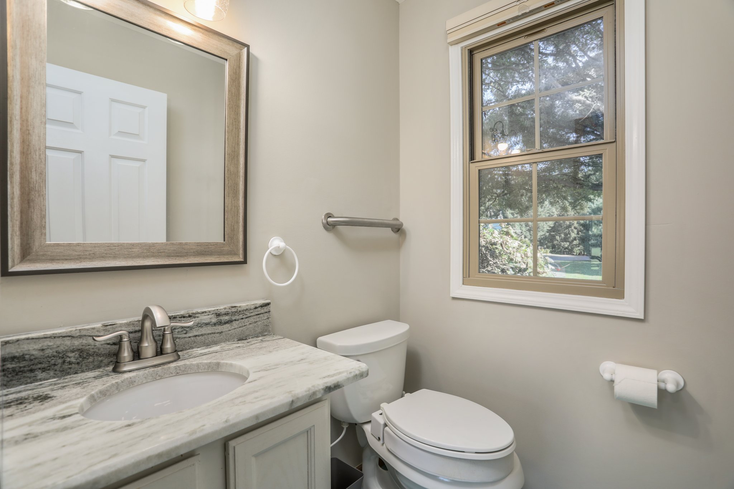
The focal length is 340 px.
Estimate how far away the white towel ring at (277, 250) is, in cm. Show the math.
Edge pixels: (279, 237), (279, 286)
Real size ≈ 18.6 cm
Size in the image = 286 − 237 = 49 px
Distance from the camera = focal length × real size / size in the image = 340 × 18.6 / 49 = 129.1 cm
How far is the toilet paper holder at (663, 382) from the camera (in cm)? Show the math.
Edge pixels: (599, 367), (684, 383)
Real size ≈ 29.0 cm
Size in the image = √((684 − 599)² + (383 − 367)²) = 86 px
Distance from the camera = focal length × real size / size in the image = 340 × 29.0 / 86 = 114.7 cm
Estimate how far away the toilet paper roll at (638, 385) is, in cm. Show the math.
Edge pixels: (616, 363), (656, 407)
Real size ≈ 20.0 cm
Size in the image = √((656 − 616)² + (407 − 363)²) = 59 px
Distance from the camera = focal length × real size / size in the image = 340 × 20.0 / 59 = 115.3 cm
